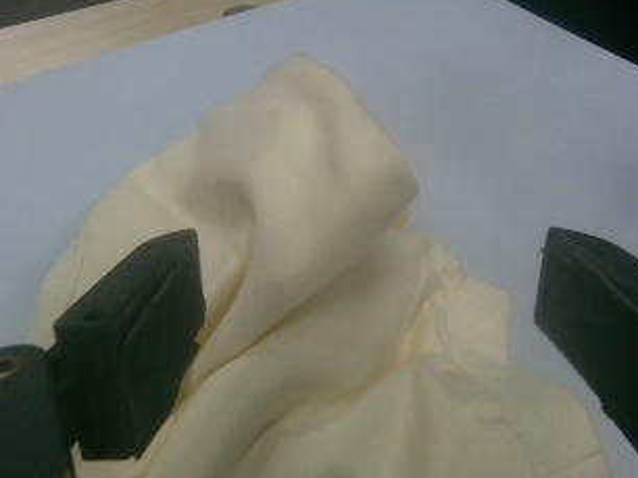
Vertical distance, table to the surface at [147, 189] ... 3.9 centimetres
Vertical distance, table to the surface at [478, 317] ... 4.3 centimetres
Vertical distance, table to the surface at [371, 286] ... 6.7 centimetres
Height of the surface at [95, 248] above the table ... 4.8 centimetres
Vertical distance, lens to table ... 20.3 centimetres
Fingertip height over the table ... 11.1 centimetres
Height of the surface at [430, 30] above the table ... 0.0 centimetres
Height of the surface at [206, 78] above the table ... 0.0 centimetres
